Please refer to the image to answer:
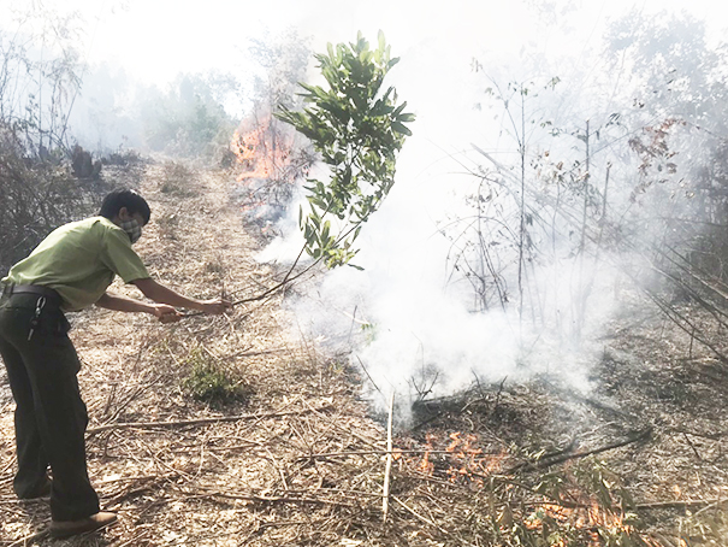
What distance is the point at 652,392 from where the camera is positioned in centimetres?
389

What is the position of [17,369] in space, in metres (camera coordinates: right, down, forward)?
(-1.85, 0.51, 2.36)

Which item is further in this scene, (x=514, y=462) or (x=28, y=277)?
(x=514, y=462)

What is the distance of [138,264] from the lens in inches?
91.7

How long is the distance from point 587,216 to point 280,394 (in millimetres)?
3854

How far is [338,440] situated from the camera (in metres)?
3.32

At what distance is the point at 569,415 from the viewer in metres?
3.63

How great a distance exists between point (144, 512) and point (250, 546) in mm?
681

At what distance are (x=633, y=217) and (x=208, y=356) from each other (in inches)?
222

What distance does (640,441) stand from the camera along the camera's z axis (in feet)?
10.8

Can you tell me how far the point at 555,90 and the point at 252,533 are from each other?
637 centimetres

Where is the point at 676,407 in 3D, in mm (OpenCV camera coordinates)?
(2475, 1062, 3655)

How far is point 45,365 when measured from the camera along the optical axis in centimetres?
215

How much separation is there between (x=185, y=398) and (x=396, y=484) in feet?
6.45

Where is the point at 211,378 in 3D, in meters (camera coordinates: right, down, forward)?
(-1.27, 0.87, 3.72)

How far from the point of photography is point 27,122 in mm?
8558

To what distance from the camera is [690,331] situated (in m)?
4.82

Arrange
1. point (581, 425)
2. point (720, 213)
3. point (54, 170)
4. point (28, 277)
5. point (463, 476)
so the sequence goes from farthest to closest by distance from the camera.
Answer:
1. point (54, 170)
2. point (720, 213)
3. point (581, 425)
4. point (463, 476)
5. point (28, 277)

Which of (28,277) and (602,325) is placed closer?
(28,277)

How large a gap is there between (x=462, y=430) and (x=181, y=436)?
6.85ft

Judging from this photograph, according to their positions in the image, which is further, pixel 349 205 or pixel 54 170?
pixel 54 170

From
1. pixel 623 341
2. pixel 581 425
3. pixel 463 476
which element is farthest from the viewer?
pixel 623 341

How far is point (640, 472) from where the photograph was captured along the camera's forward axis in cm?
298
